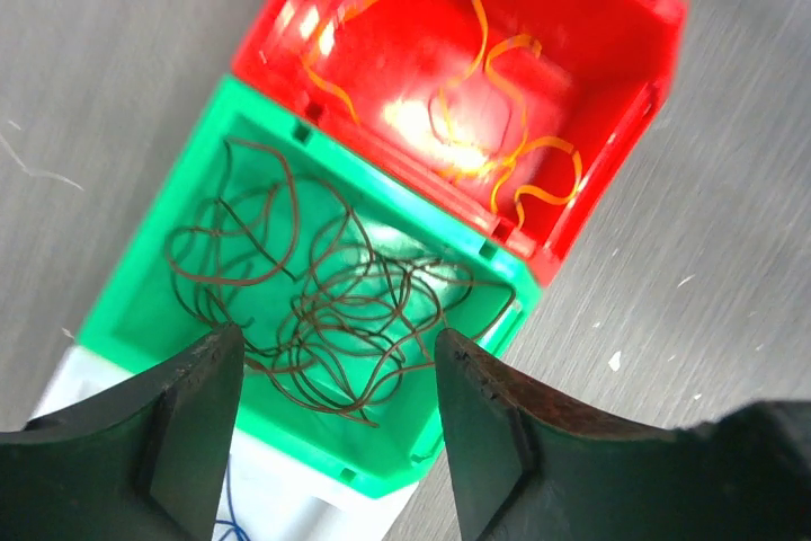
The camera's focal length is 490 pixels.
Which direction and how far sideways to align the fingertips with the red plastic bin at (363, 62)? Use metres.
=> Right: 0.012 metres.
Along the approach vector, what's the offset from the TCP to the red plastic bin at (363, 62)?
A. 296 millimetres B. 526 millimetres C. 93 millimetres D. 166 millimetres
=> D
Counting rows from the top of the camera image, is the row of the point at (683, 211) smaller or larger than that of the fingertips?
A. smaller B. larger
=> A
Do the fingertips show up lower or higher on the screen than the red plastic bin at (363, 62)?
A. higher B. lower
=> B
